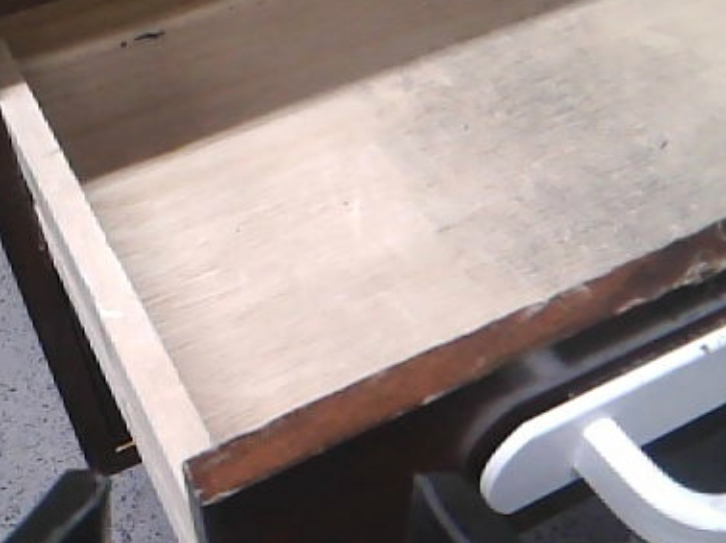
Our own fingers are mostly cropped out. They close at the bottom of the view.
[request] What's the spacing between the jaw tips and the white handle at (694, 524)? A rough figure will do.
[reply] Estimated at 10 centimetres.
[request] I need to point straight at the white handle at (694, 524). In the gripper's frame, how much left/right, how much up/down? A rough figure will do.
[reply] Move 8 centimetres right and 3 centimetres down.
